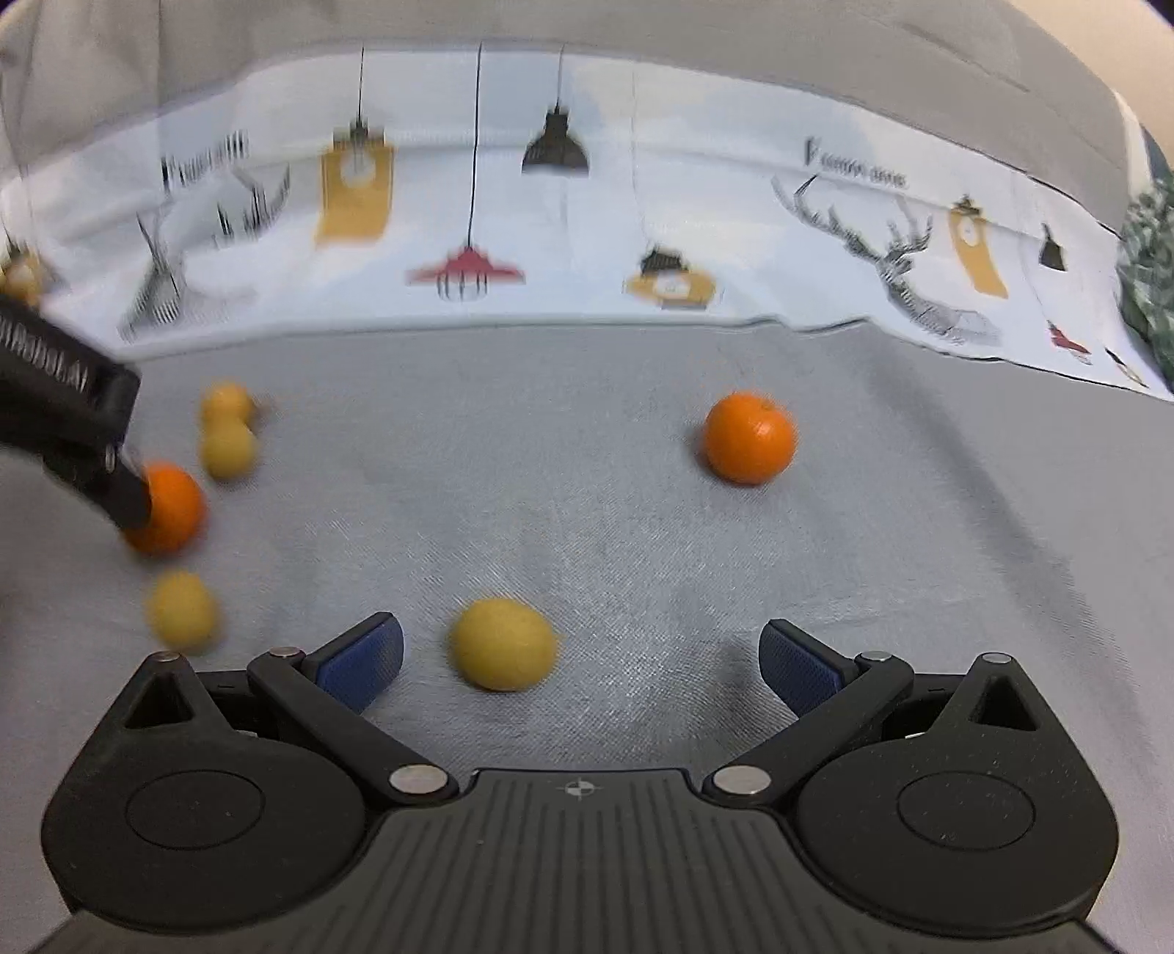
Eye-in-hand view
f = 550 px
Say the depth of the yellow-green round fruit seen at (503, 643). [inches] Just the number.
5.8

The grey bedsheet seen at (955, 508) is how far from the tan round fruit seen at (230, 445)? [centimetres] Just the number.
32.6

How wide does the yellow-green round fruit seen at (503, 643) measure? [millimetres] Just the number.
31

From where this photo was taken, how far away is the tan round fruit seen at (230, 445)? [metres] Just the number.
0.199

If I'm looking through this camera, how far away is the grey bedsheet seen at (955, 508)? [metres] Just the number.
0.214

